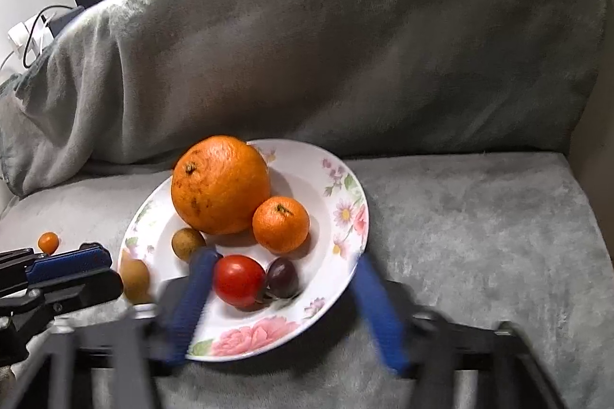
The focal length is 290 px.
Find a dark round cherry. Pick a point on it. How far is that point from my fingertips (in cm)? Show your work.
Where the fingertips would meet: at (285, 261), depth ≈ 12.9 cm
Dark round cherry: at (281, 274), depth ≈ 16.0 cm
Ahead = object depth − fingertip depth = 16.0 − 12.9 = 3.1 cm
Right of the fingertips ≈ -0.2 cm
Down from the fingertips ≈ 1.6 cm
Straight-line distance = √(ahead² + right² + down²) = √(3.1² + (-0.2)² + 1.6²) = 3.5 cm
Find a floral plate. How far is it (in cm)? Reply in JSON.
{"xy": [305, 173], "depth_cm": 22.6}
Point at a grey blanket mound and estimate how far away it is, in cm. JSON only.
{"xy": [363, 37], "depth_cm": 18.4}
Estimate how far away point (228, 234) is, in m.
0.221
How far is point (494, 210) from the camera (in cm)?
17.2
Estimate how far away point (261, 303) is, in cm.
16.4
